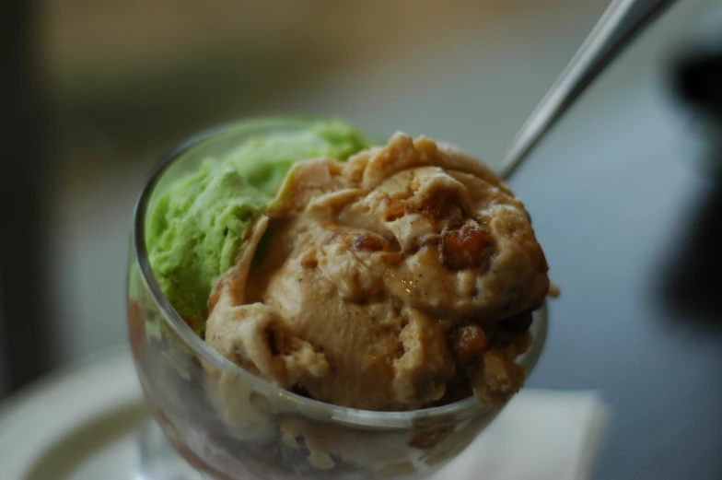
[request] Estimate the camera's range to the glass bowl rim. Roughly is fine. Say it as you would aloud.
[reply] Twenty-one centimetres
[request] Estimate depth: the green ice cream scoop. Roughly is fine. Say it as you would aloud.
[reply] Twenty-three centimetres
